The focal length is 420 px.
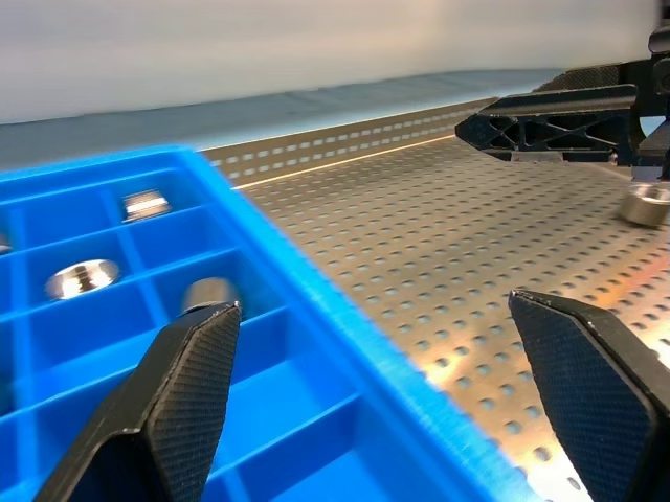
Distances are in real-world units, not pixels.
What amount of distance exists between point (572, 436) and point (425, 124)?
1.880 feet

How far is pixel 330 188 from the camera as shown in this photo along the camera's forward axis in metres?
0.481

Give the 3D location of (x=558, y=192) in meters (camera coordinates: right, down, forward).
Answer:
(0.273, -0.075, 0.502)

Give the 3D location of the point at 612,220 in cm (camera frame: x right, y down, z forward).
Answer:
(30.6, -3.8, 45.1)

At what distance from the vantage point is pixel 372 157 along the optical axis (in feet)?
1.842

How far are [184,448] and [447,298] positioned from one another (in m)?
0.285

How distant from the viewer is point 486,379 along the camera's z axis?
10.25 inches

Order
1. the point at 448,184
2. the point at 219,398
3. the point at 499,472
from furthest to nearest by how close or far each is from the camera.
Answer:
the point at 448,184 → the point at 499,472 → the point at 219,398

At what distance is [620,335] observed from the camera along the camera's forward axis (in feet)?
0.245

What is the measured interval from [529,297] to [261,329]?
0.143 m

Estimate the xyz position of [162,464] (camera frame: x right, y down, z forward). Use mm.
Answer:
(-27, 33, 63)

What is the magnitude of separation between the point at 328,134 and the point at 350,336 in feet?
1.300

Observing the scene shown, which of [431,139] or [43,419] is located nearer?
[43,419]

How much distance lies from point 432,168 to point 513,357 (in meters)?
0.318

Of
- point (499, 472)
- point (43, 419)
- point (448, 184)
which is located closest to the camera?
point (499, 472)

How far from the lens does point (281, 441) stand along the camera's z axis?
6.23 inches

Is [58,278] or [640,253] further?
[640,253]

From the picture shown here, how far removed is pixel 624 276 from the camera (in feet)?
1.205

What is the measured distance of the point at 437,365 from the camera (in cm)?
26.8

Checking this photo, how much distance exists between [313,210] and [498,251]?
0.189 metres

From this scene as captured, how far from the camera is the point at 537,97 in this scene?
0.190 metres

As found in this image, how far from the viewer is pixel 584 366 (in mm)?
73

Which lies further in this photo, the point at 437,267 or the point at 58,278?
the point at 437,267
